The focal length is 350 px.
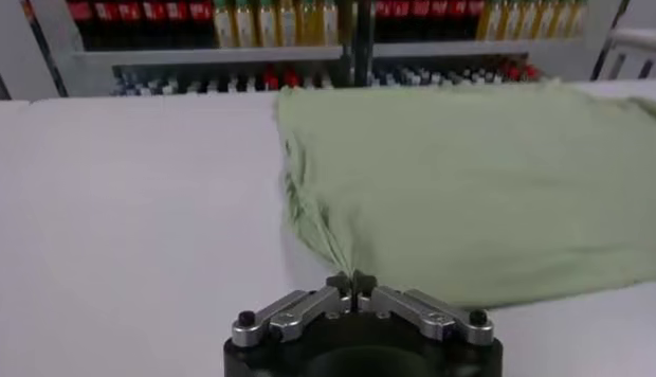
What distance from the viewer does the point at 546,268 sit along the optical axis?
0.893 feet

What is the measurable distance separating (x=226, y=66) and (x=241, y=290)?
1366 mm

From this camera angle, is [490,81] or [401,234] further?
[490,81]

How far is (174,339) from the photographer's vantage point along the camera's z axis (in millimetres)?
219

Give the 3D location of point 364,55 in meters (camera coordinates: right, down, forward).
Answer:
(0.124, -0.449, 1.190)

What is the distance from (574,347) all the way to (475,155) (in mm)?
249

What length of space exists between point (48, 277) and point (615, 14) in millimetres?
1758

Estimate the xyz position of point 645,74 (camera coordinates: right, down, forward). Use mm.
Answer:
(1988, -709, 2176)

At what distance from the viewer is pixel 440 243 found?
0.968ft

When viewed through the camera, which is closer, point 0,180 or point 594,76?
point 0,180

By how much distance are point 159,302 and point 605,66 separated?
5.310ft

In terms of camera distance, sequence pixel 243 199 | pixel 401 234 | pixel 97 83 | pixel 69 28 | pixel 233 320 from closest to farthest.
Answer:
pixel 233 320, pixel 401 234, pixel 243 199, pixel 69 28, pixel 97 83

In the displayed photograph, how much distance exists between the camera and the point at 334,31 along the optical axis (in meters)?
1.229

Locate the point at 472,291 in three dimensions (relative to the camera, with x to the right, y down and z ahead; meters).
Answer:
(0.111, 0.079, 0.265)

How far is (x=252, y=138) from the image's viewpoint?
457 mm

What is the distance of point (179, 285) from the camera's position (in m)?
0.254

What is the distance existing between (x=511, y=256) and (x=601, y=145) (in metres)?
0.288

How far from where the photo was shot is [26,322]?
0.226m

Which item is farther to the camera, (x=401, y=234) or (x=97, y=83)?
(x=97, y=83)

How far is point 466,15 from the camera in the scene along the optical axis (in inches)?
50.49

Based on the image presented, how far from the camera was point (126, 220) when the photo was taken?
1.032 ft

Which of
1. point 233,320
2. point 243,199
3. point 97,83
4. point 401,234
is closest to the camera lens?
point 233,320

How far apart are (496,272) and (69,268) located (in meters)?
0.331
